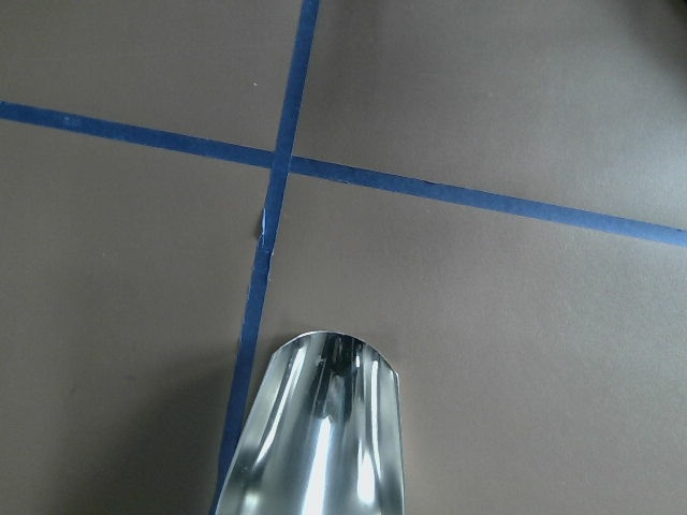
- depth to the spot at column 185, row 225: 0.285 m.
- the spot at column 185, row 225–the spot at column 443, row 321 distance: 0.161 m.
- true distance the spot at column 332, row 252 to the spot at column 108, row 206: 0.130 m.
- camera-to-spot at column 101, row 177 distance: 0.282 m.
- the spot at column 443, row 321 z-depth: 0.296 m.
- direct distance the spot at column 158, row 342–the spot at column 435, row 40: 0.240 m.
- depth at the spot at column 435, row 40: 0.294 m.
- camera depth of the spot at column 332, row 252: 0.291 m.
